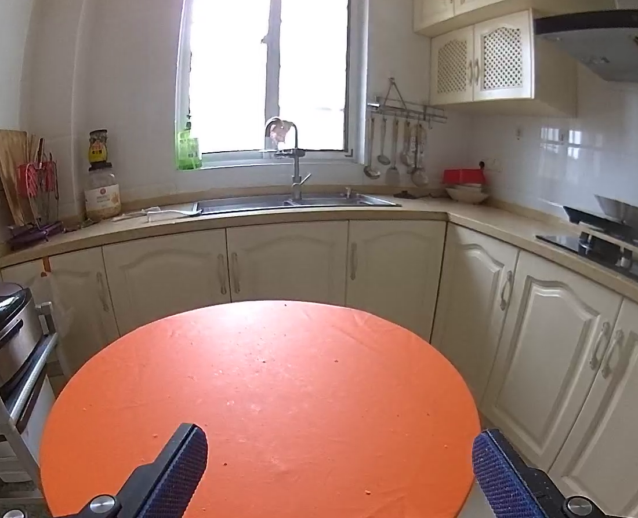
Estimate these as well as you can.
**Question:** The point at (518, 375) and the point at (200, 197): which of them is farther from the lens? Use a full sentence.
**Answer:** Of the point at (518, 375) and the point at (200, 197), the one sitting further away is the point at (200, 197).

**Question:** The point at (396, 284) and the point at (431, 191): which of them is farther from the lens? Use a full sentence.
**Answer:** Of the point at (396, 284) and the point at (431, 191), the one sitting further away is the point at (431, 191).

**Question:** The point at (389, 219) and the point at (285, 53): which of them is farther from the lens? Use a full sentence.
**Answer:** Of the point at (389, 219) and the point at (285, 53), the one sitting further away is the point at (285, 53).

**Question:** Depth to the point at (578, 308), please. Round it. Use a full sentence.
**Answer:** The estimated depth of the point at (578, 308) from the camera is 79 cm.

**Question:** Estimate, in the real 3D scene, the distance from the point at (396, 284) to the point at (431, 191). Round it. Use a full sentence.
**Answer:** A straight line from the point at (396, 284) to the point at (431, 191) would be 77 cm long.

